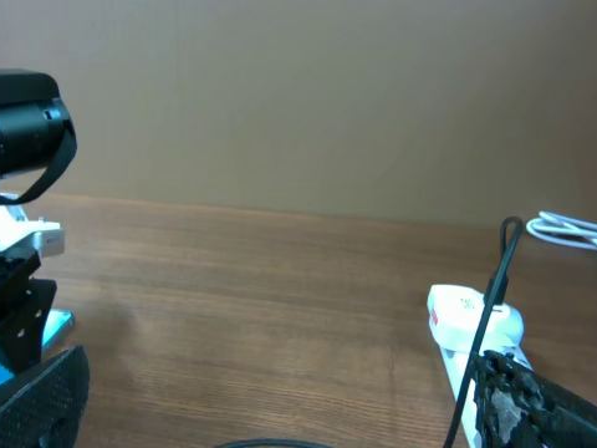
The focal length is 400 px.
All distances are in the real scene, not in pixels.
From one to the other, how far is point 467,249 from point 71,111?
0.614m

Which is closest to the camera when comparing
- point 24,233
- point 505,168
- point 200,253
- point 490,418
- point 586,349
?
point 490,418

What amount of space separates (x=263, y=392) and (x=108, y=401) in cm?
11.8

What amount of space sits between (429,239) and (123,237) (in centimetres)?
42.5

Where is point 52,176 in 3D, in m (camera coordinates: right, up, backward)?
(-0.176, 0.034, -0.280)

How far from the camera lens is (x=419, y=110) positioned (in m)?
0.565

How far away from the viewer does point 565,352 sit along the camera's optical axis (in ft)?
1.268

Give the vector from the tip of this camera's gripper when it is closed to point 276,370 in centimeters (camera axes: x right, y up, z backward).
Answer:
(-1.5, -8.9, -24.7)

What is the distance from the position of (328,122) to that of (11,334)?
45.3cm

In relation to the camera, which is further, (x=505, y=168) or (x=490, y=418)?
(x=505, y=168)

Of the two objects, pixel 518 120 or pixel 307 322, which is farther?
pixel 518 120

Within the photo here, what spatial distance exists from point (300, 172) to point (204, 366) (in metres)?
0.350

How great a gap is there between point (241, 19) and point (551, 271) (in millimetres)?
516

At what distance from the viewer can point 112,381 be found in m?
0.317

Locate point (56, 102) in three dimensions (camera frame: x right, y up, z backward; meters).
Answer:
(-0.173, 0.087, -0.279)

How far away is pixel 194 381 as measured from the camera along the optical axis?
0.325 meters

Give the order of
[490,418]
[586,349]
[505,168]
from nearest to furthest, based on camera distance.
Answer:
[490,418]
[586,349]
[505,168]

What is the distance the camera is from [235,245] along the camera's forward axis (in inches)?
20.95

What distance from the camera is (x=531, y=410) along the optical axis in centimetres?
7.6

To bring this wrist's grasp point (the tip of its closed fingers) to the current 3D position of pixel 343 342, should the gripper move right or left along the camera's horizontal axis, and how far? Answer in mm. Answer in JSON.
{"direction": "right", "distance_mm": 46}

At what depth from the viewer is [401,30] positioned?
1.714ft

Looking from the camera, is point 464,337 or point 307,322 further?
point 307,322

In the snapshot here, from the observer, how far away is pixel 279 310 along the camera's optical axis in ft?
1.360

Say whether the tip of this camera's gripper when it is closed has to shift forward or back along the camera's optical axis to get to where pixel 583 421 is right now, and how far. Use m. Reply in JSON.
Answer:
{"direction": "back", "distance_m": 0.030}

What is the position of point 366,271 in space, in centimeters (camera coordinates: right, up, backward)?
(8.2, -5.8, -49.4)

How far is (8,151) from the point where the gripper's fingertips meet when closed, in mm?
250

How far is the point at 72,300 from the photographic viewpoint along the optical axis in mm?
406
